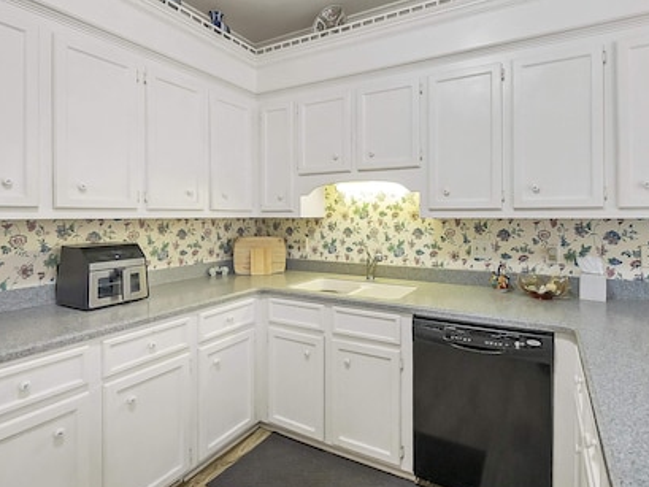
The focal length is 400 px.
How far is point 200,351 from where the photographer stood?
219cm

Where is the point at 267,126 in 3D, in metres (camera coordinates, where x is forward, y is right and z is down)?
(2.77, -0.38, -0.83)

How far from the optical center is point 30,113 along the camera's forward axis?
5.60ft

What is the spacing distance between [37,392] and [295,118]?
191 cm

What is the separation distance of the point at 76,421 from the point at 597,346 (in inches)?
76.8

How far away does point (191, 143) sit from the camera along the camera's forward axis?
2400 mm

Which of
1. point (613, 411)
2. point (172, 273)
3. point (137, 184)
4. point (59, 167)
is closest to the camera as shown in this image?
point (613, 411)

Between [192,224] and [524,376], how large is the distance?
2247 millimetres

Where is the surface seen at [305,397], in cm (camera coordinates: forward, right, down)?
(239, -9, 87)

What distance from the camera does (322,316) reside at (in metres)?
2.28

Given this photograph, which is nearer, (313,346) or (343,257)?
(313,346)

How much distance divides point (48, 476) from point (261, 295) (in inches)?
48.1

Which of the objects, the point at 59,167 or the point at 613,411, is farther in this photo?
the point at 59,167

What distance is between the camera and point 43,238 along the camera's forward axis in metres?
2.12

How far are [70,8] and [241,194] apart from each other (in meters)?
1.34

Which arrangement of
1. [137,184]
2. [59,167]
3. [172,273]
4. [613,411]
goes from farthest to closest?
1. [172,273]
2. [137,184]
3. [59,167]
4. [613,411]

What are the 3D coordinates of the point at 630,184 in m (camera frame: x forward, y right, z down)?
(1.62, 1.37, -0.26)

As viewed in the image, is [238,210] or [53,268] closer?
[53,268]

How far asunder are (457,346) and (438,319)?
0.48ft

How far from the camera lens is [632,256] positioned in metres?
1.91

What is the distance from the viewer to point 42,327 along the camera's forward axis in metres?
1.75

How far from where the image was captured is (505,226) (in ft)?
7.39

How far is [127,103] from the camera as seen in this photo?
6.74ft
